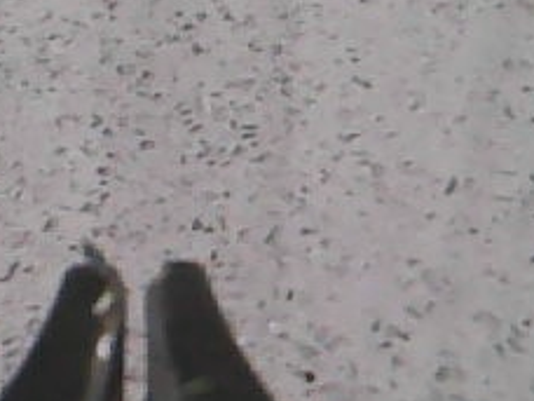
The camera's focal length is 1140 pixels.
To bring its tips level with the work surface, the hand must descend 36mm.
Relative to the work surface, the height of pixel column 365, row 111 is 0mm.
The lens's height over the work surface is 132mm.
